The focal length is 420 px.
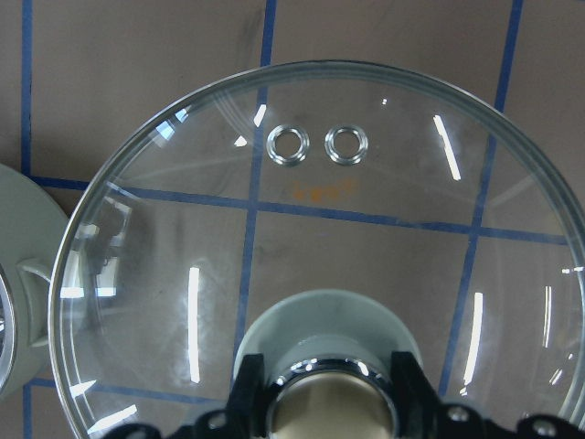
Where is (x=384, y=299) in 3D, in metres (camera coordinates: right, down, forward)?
(0.092, 0.088, 0.449)

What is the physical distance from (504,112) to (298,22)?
22.4 centimetres

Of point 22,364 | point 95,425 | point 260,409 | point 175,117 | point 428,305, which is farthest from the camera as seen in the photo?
point 428,305

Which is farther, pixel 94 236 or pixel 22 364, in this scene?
pixel 22 364

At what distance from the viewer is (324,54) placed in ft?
1.37

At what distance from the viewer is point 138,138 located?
175mm

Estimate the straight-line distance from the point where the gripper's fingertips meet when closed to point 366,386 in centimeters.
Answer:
3.6

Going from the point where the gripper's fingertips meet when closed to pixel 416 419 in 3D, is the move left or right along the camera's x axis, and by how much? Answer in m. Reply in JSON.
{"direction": "right", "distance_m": 0.024}

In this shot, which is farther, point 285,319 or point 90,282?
point 90,282

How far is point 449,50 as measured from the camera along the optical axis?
0.41m

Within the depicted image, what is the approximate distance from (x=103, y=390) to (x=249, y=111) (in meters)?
0.15

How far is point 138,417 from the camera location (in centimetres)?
23.2

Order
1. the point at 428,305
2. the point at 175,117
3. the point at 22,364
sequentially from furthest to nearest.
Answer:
the point at 428,305 → the point at 22,364 → the point at 175,117

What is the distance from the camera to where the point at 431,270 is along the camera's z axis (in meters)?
0.44

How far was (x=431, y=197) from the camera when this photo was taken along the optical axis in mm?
390

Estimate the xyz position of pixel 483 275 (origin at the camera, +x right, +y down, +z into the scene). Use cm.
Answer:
(18.4, 5.9, 42.0)

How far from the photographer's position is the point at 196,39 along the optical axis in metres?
0.42

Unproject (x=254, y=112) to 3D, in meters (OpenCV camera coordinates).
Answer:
(-0.019, -0.046, 0.189)

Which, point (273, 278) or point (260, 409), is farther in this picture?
point (273, 278)

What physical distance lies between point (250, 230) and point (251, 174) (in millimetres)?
63

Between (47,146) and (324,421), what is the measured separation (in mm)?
438

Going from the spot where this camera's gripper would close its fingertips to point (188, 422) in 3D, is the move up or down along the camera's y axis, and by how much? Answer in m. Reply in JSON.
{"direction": "down", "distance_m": 0.075}

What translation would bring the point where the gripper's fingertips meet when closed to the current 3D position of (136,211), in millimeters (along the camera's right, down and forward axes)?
(-86, -62, 37)

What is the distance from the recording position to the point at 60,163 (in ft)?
1.46

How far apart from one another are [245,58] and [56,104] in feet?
0.66

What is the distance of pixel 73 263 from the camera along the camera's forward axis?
0.602 feet

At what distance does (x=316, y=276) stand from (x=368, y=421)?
336mm
